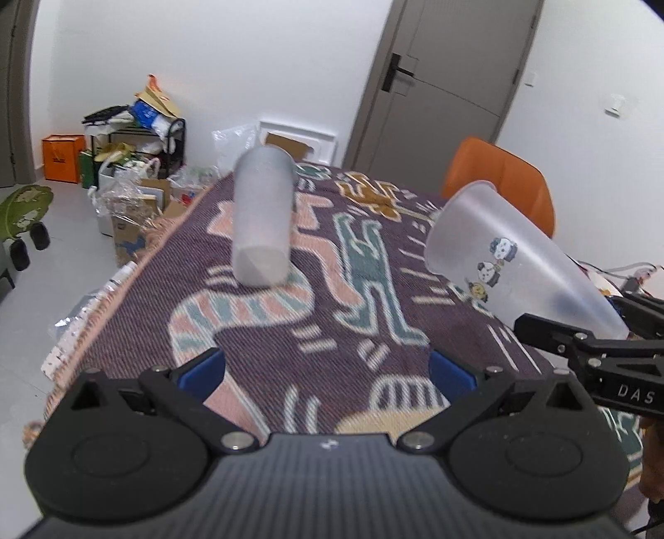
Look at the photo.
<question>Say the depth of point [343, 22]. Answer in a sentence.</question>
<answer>Along the camera's viewing axis, point [343, 22] is 1.202 meters out.</answer>
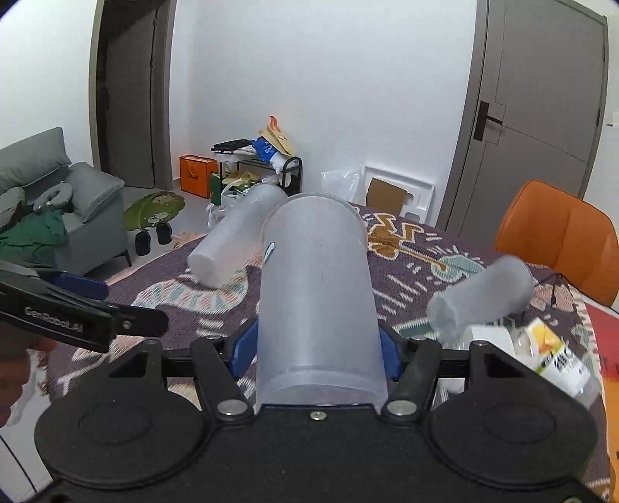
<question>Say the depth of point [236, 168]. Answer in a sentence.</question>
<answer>Along the camera's viewing axis, point [236, 168] is 2.166 meters out.</answer>
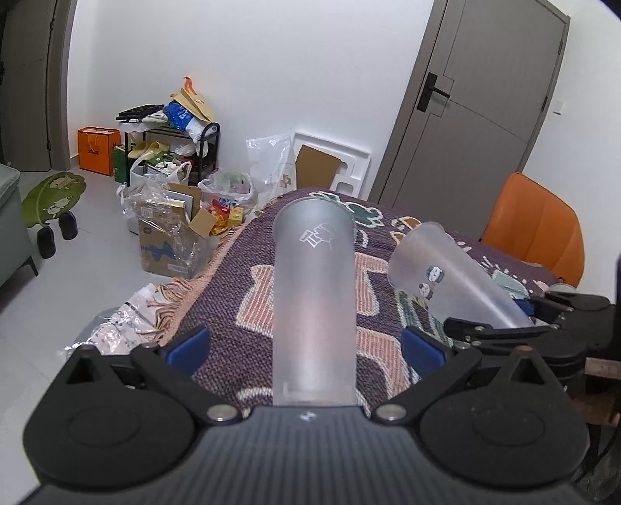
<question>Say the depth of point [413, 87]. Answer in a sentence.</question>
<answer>Along the camera's viewing axis, point [413, 87] is 1.257 meters out.</answer>
